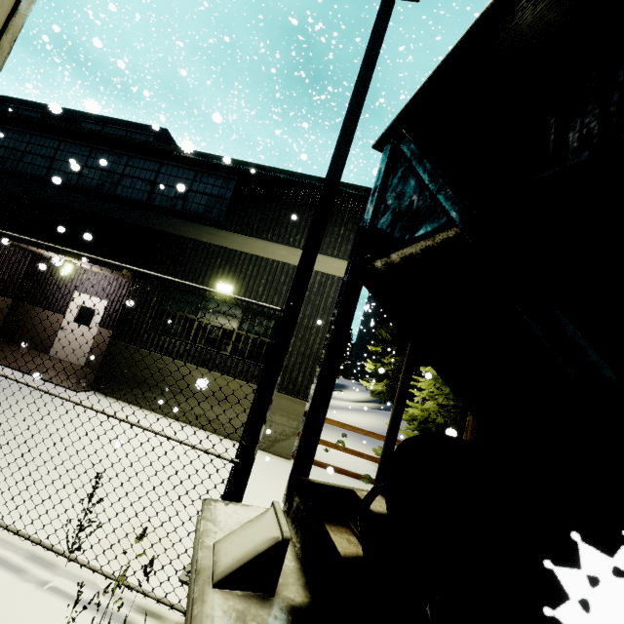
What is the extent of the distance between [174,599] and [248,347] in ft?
19.6

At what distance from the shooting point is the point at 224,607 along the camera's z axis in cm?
124

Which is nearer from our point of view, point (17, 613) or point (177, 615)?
point (17, 613)

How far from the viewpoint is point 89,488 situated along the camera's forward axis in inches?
173

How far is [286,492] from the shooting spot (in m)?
2.12

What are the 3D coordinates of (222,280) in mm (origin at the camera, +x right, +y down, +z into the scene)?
(-2578, -916, 9016)

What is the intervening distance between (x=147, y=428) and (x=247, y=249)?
21.7 ft

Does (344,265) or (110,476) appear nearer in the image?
(110,476)

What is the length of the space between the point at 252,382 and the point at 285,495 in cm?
644

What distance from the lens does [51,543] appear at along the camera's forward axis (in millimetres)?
3152

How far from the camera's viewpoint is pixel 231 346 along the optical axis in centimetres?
880

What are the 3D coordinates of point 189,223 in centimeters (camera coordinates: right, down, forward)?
(-370, -267, 945)

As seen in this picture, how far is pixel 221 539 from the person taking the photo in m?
1.56

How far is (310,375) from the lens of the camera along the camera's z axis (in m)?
8.29

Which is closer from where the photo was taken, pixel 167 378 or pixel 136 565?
pixel 136 565

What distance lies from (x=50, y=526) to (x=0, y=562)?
1.95 feet

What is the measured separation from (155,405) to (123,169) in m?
7.64

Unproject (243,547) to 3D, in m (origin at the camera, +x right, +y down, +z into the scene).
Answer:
(-0.32, 1.09, 1.45)

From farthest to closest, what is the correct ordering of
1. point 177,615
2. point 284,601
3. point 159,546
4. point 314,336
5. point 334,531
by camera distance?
point 314,336
point 159,546
point 177,615
point 334,531
point 284,601

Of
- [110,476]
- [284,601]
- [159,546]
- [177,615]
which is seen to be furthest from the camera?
[110,476]

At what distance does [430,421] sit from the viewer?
919 cm

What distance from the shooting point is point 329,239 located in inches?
351

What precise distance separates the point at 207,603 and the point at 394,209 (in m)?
2.17
